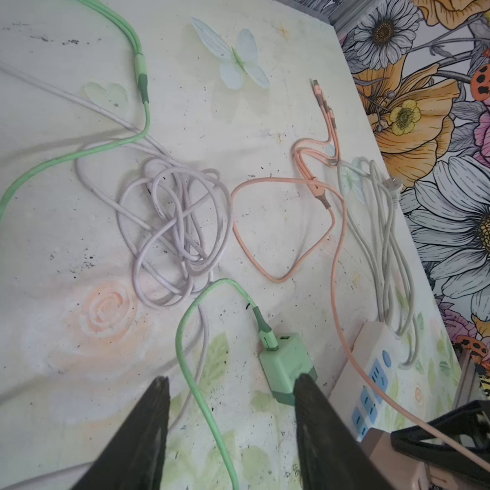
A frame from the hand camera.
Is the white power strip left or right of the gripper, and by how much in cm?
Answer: right 17.3 centimetres
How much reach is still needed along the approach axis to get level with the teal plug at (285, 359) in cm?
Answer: about 10.9 centimetres
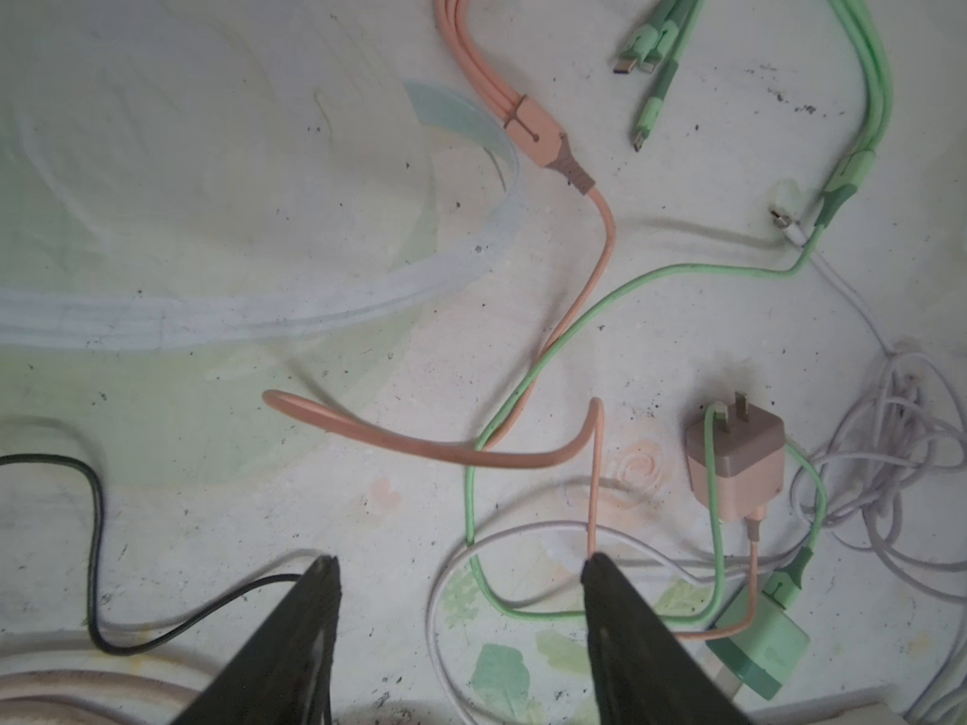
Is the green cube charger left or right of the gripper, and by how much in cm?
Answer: right 17.4 centimetres
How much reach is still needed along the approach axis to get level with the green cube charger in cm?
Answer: about 7.3 centimetres
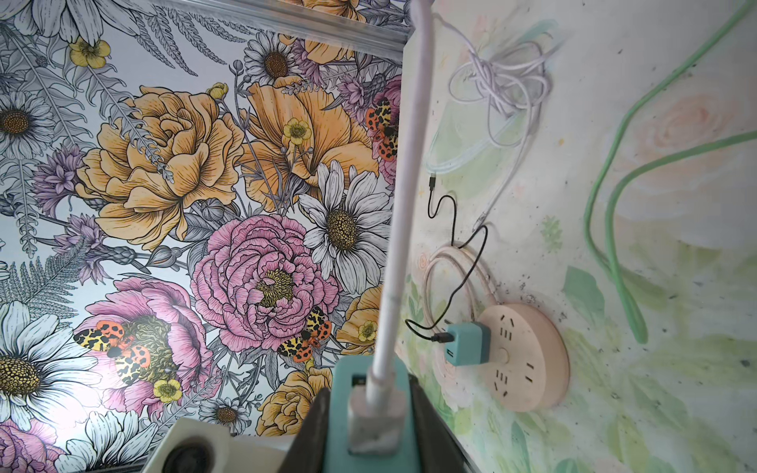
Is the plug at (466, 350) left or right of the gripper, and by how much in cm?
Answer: right 10.9 centimetres
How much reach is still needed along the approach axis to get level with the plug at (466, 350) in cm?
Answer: about 15.4 centimetres
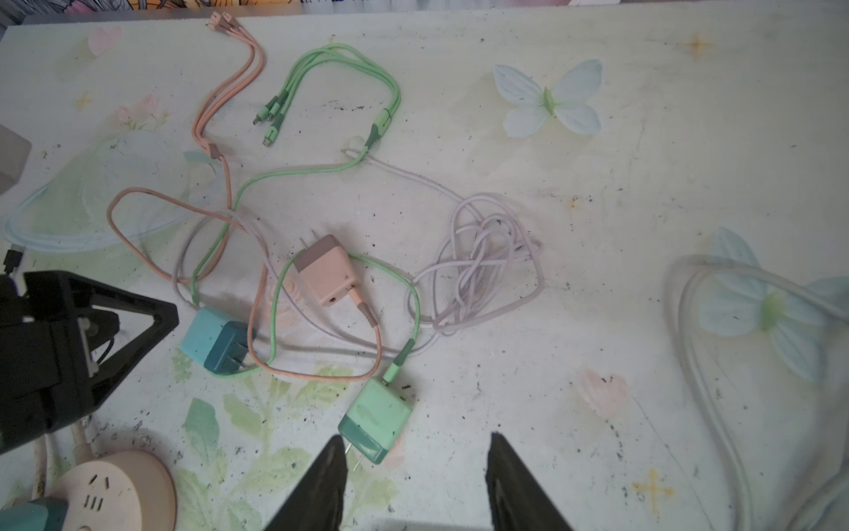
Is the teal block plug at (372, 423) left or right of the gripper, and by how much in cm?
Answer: left 3.0 centimetres
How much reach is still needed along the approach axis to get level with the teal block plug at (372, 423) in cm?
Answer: about 9.0 centimetres
